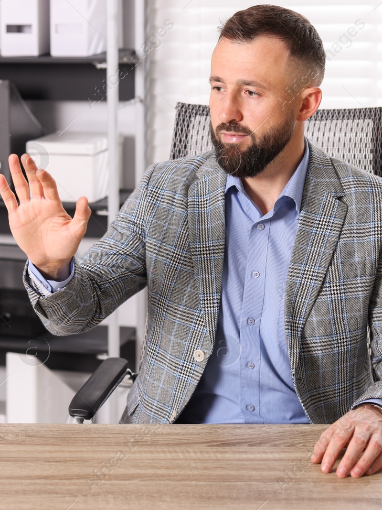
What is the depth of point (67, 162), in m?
2.369
